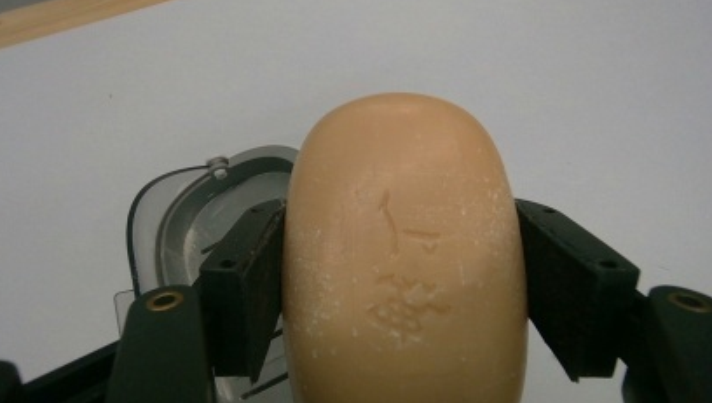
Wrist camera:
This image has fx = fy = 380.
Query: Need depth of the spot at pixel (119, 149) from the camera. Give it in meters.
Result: about 0.228m
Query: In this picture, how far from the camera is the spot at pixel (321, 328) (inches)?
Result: about 2.8in
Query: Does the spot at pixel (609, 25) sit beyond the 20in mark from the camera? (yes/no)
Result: no
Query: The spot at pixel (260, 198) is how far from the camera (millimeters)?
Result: about 177mm
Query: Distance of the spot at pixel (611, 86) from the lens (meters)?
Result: about 0.259m
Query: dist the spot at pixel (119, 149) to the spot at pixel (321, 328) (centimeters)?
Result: about 21.7cm
